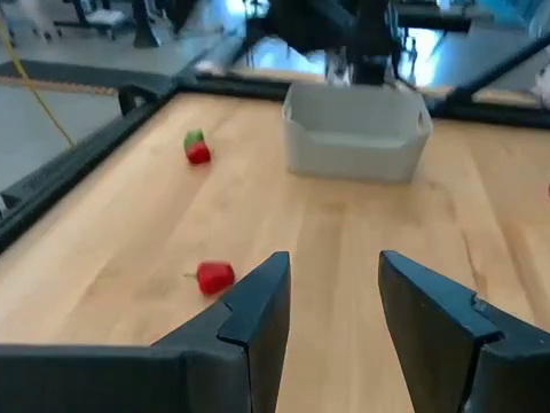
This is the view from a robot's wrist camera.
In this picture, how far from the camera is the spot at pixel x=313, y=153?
0.485 metres
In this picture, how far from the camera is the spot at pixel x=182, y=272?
0.378 metres
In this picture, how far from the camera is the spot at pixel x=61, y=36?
4.032 metres
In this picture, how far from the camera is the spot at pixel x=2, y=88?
2.960 metres
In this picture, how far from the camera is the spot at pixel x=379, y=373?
0.291 metres
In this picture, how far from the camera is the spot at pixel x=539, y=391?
0.043 metres
